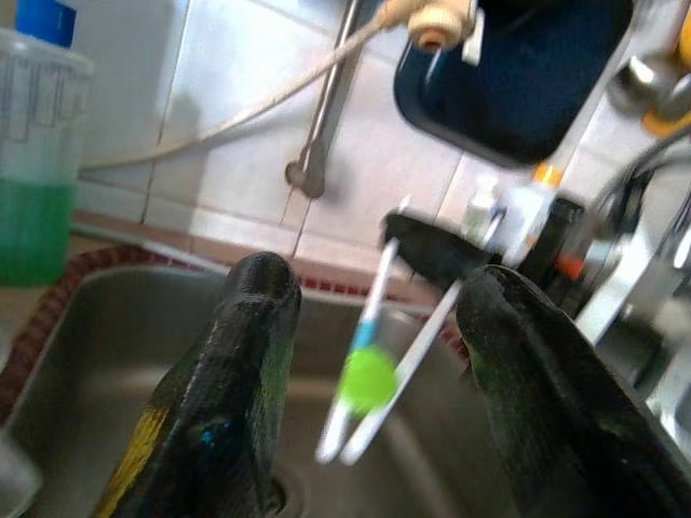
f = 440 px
### How far from the camera would you say pixel <398, 300> is?
A. 23 in
B. 46 in
A.

### Tell me if pixel <556, 336> is farther away than pixel <28, 212>.
A. No
B. Yes
A.

### closer one? pixel <404, 66> / pixel <652, 430>
A. pixel <404, 66>
B. pixel <652, 430>
B.

### Can you tell how far pixel <565, 164> is from the camera?
A. 27 in
B. 50 in
A.

### Quick check: how far is pixel <556, 336> from pixel <398, 300>?
A. 20 in
B. 42 in
A.

### What's the depth to pixel <461, 194>?
A. 25 in
B. 45 in
C. 80 in
A.

### Straight-line distance, pixel <28, 212> to pixel <652, 430>?
A. 24 in
B. 14 in
C. 9 in
D. 5 in
B.

